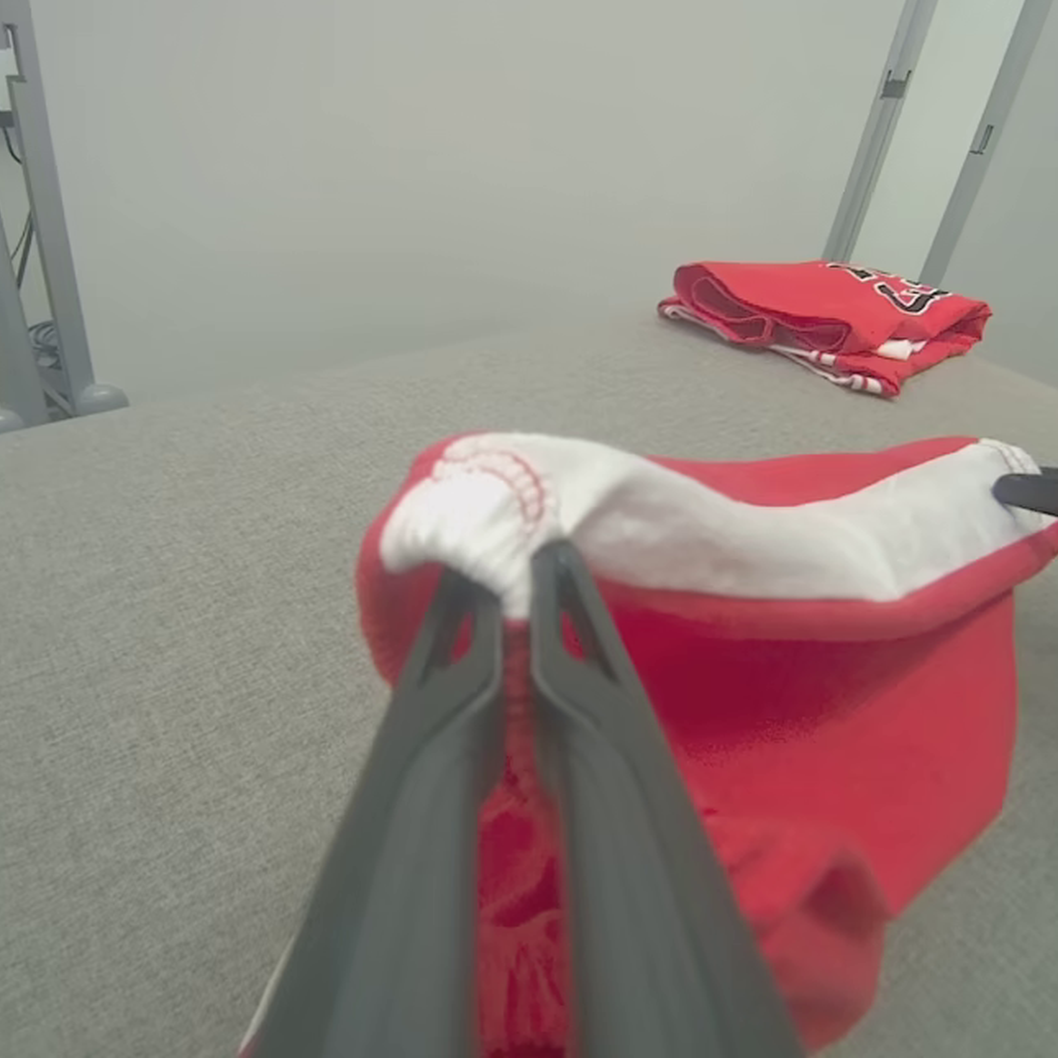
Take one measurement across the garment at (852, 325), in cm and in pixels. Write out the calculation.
Actual span: about 20.6 cm
Edges: (677, 272), (950, 355)
Span in pixels = sqrt((950 - 677)^2 + (355 - 272)^2) = 285 px
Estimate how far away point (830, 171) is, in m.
1.067
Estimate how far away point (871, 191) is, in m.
1.142
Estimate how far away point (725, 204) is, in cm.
98.1
